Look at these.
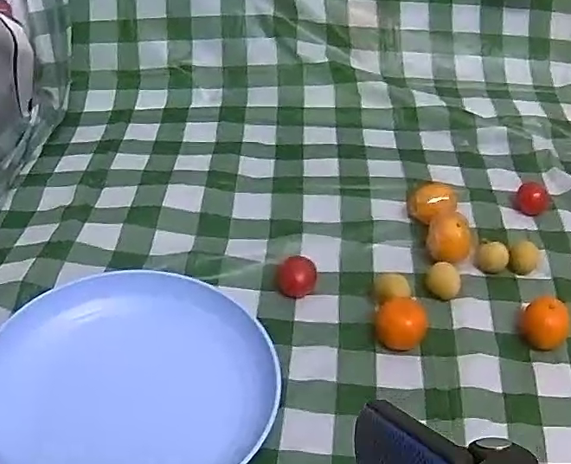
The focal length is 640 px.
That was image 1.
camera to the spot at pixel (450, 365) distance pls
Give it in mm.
437 mm
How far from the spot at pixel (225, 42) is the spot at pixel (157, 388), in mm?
423 mm
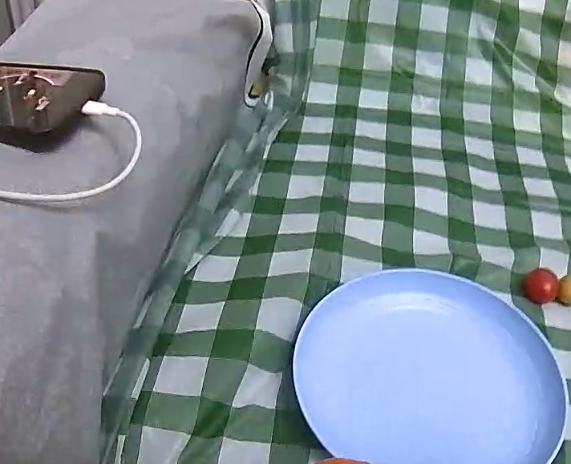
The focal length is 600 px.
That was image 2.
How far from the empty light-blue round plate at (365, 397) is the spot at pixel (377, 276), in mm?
99 mm
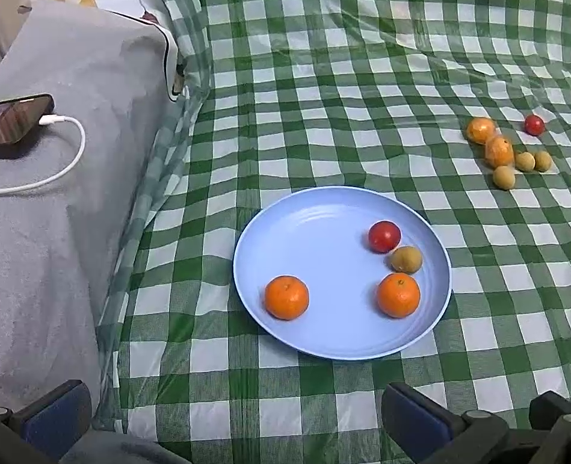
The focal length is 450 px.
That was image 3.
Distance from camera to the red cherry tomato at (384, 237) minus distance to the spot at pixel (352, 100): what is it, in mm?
-199 mm
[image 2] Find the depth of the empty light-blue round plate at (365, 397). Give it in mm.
389 mm
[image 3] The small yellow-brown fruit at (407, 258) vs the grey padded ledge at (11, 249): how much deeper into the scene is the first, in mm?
131 mm
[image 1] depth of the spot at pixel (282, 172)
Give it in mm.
602 mm
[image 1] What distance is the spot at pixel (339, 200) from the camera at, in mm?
572 mm
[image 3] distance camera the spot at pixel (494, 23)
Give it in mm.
657 mm
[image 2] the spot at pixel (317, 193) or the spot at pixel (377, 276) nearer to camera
The spot at pixel (377, 276)
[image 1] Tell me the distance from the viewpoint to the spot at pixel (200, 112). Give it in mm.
674 mm
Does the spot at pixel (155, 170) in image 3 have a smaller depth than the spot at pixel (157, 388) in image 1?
No
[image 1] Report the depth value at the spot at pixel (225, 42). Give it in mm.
694 mm
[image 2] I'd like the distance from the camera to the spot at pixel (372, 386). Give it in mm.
397 mm
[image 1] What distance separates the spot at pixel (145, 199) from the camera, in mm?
558 mm
